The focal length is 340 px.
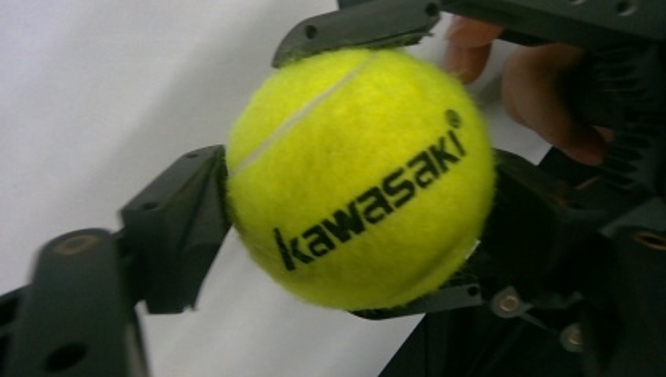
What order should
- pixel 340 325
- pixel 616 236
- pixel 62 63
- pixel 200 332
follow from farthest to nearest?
pixel 340 325 > pixel 200 332 > pixel 62 63 > pixel 616 236

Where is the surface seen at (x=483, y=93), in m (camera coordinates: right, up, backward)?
(0.083, 0.053, -0.187)

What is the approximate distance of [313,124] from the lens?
3.07 inches

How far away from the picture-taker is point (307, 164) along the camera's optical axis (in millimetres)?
78

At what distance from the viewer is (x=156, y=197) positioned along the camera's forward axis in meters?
0.076

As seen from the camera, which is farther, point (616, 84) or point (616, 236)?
point (616, 84)

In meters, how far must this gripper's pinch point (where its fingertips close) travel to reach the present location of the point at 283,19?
0.088

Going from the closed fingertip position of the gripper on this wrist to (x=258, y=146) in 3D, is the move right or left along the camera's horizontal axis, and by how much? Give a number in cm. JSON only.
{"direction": "left", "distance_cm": 2.3}

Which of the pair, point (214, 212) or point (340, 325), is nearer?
point (214, 212)

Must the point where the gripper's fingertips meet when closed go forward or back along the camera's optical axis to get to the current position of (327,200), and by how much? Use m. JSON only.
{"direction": "back", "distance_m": 0.030}

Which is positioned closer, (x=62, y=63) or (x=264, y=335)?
(x=62, y=63)

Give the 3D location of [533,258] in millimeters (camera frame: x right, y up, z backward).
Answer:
(49, -17, -83)

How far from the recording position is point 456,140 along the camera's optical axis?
3.12 inches

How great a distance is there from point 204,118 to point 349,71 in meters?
0.095

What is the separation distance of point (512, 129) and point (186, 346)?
0.214 m

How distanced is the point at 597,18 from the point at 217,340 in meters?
0.195

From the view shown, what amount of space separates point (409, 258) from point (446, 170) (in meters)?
0.022

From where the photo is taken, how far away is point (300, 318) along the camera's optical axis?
0.186m

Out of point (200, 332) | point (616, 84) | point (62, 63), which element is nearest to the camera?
point (616, 84)

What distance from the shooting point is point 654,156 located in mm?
90

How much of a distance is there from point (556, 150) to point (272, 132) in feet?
0.659

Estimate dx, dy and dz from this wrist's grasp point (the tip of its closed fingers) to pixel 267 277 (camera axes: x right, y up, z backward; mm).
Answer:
(-38, -50, -68)

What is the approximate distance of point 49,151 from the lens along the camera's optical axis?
139mm

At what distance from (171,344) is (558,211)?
0.581 feet

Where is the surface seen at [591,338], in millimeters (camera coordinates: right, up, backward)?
(52, -30, -68)

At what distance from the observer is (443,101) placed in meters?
0.081

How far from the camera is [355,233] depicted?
0.078m
